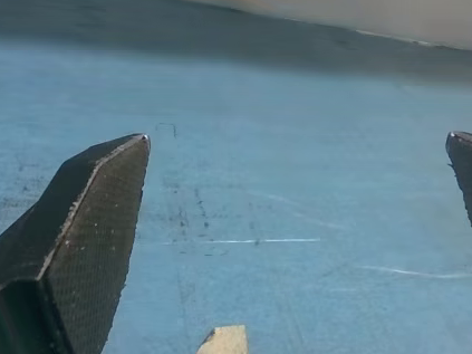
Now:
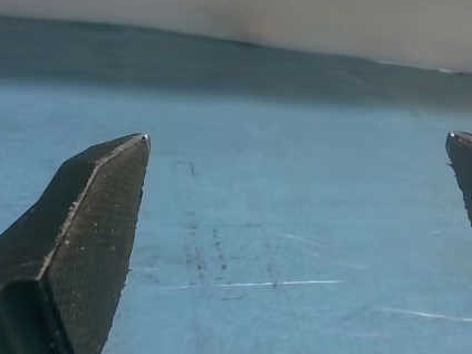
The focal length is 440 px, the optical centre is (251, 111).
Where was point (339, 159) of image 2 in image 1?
[321, 125]
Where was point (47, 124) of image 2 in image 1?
[24, 83]
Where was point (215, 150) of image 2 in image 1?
[198, 113]
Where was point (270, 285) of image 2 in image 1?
[252, 242]
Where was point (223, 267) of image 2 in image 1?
[206, 225]
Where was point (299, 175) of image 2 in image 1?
[281, 139]
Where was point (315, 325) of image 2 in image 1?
[296, 280]
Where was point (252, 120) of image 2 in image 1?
[235, 84]
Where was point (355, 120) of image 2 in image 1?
[337, 88]
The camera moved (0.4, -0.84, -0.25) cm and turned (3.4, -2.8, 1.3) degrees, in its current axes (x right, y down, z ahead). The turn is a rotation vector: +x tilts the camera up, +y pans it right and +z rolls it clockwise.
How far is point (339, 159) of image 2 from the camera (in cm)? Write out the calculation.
In image 1: (321, 125)
Lens distortion: small
Without the rotation = (321, 125) rotated by (-3.4, 2.8, -1.3) degrees = (344, 150)
Disparity in y = 150 - 159 = -9 px, too small to triangulate
Estimated depth: about 39.3 cm
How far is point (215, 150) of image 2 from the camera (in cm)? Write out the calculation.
In image 1: (198, 113)
Lens distortion: small
Without the rotation = (198, 113) rotated by (-3.4, 2.8, -1.3) degrees = (220, 140)
Disparity in y = 140 - 150 = -10 px
Pixels from centre = 140 - 111 = 29 px
Depth = (focal length * move down - pixels from centre * move ahead) / disparity = (440 * (-0.84) - 29 * (-0.25)) / (-10) = (-369.6 - (-7.25)) / (-10) = -362.35 / (-10) = 36.2 cm
